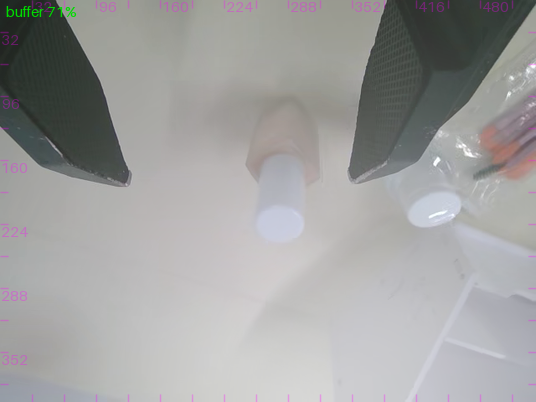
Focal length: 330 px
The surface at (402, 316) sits 265 millimetres from the camera.
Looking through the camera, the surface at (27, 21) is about 61 millimetres away.
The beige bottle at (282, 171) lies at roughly 162 millimetres from the camera.
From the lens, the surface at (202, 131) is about 232 millimetres away.
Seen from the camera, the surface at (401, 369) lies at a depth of 243 millimetres.
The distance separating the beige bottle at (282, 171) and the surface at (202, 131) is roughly 95 millimetres.
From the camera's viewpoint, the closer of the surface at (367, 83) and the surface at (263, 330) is the surface at (367, 83).
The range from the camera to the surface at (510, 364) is 276 millimetres.
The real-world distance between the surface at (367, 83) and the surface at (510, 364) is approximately 313 millimetres.
